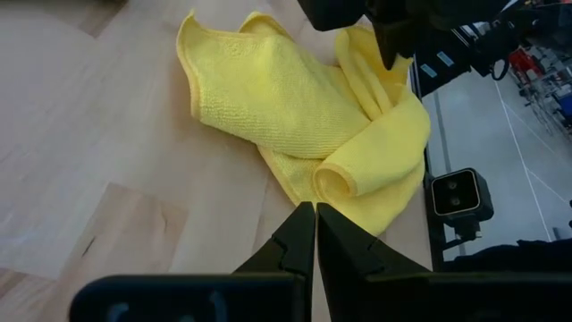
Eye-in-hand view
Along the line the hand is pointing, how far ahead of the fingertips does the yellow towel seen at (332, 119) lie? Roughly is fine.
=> 0.13 m
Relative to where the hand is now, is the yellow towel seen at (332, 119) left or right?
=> Right
